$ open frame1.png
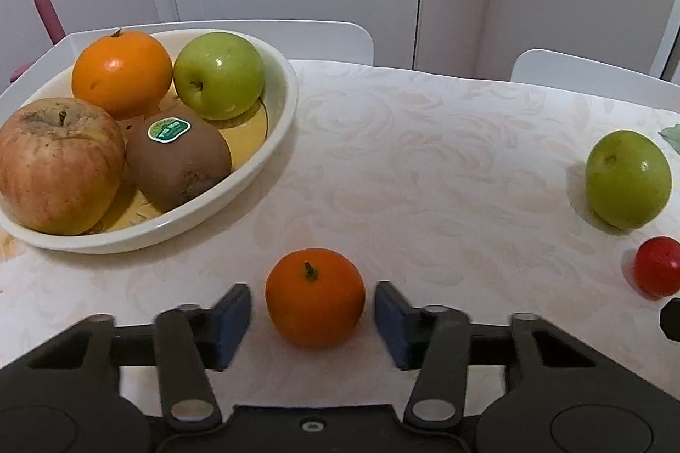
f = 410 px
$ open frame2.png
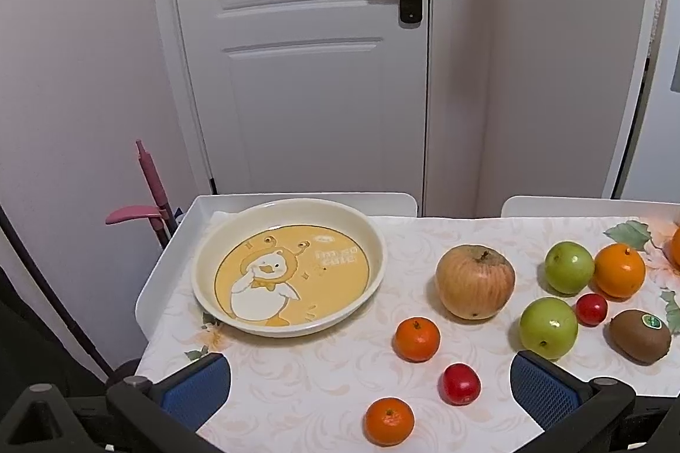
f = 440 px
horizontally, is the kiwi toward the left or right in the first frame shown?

left

